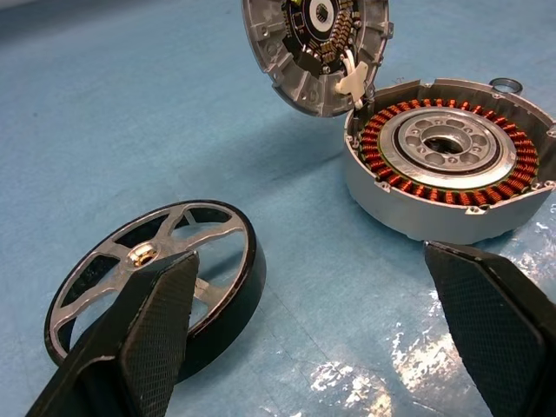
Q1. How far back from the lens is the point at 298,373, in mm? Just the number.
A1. 128

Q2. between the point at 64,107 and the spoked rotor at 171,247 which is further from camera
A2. point at 64,107

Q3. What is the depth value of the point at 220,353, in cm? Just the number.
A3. 13.0

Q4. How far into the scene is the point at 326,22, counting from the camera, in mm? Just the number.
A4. 159

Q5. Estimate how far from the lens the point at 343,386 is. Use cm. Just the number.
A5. 12.5

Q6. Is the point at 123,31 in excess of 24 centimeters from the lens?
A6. Yes.

